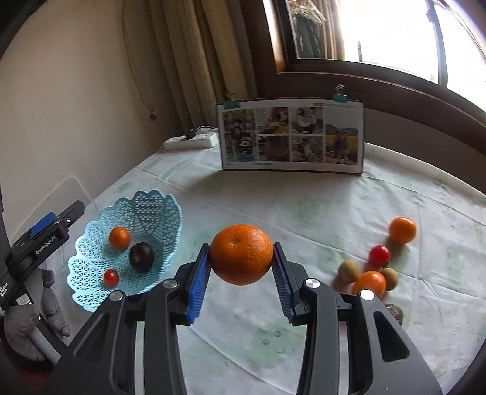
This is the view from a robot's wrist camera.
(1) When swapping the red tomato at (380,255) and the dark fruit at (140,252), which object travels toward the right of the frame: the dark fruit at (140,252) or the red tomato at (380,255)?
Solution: The dark fruit.
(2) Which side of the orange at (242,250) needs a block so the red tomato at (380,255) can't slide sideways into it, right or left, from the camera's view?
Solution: Right.
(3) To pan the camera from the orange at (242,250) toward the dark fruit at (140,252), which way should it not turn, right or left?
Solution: Right.
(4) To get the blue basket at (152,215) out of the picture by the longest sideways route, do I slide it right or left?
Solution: Right.
